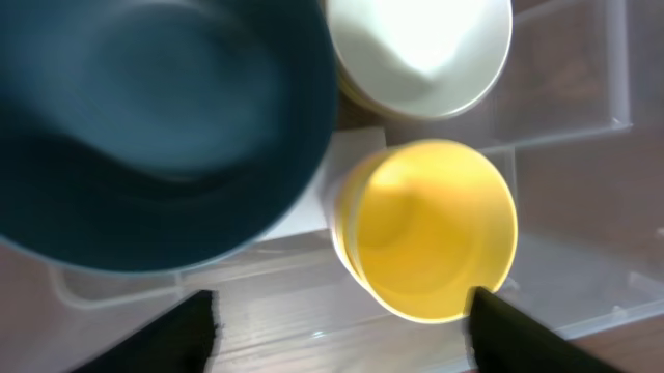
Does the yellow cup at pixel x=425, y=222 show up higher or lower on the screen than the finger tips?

In the frame, the yellow cup at pixel x=425, y=222 appears higher than the finger tips.

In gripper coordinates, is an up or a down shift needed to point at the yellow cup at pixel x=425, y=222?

Shift down.

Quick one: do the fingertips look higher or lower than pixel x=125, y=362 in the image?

In the image, the fingertips appear higher than pixel x=125, y=362.

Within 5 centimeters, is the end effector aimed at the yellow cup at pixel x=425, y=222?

No.

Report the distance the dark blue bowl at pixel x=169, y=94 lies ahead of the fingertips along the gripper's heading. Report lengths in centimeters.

Roughly 13.3 centimeters ahead of the tips.

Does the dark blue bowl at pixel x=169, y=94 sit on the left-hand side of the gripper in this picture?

Yes.

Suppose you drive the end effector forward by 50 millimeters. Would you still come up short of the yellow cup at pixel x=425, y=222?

Yes.

